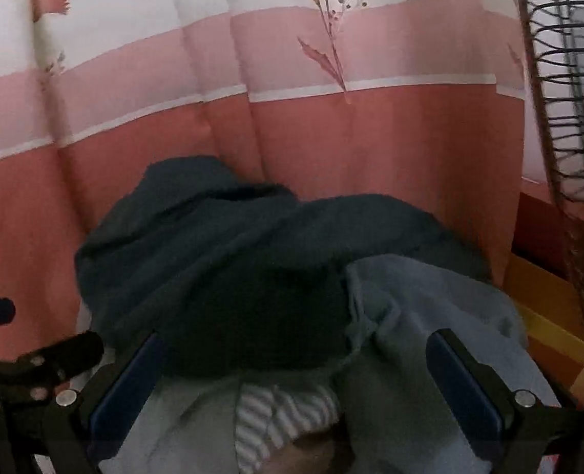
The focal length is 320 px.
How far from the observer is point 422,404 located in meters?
0.146

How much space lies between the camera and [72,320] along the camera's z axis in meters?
0.272

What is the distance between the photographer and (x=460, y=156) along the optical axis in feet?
0.725

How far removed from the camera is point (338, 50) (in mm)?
212

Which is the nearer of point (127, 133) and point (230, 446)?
point (230, 446)

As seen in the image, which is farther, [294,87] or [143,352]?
[294,87]

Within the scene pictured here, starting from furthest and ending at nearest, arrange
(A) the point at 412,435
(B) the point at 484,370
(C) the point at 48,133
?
(C) the point at 48,133
(A) the point at 412,435
(B) the point at 484,370

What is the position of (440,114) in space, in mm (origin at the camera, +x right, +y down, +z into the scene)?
(117, -96, 212)

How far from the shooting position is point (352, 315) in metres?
0.189

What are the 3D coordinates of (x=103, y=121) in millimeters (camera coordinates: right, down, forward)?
(-168, -104, 230)

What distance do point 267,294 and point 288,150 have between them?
126 millimetres

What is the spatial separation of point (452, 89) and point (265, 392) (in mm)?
248

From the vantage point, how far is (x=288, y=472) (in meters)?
0.143

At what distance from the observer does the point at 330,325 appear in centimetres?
18.1

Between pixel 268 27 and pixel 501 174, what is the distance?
21.4cm

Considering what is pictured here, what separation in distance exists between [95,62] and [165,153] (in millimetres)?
113

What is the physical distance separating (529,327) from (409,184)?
0.224 meters

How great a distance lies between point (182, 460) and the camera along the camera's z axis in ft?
0.463

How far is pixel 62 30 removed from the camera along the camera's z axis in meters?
0.173

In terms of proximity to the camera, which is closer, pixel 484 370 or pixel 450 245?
pixel 484 370

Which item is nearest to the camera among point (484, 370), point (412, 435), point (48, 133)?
point (484, 370)

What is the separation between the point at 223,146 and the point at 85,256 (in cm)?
14.9

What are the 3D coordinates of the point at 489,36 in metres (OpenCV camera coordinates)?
(0.143, -0.145, 0.158)
